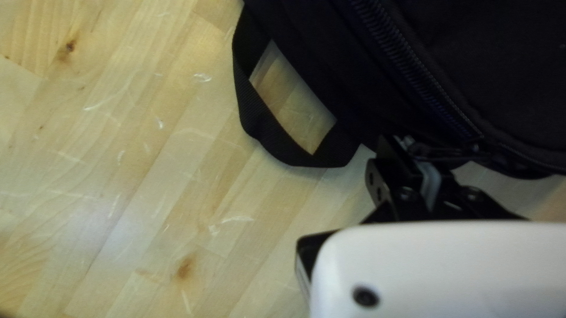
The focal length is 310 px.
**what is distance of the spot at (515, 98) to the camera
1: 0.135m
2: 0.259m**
1: 0.135m

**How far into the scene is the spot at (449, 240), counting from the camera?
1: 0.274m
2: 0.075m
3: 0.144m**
2: 0.075m

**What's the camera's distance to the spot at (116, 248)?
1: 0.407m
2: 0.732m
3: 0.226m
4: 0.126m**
3: 0.226m

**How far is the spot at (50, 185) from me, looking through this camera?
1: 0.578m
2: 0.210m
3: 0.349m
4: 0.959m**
2: 0.210m

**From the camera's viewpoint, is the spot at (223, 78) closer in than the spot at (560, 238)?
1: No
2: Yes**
1: No

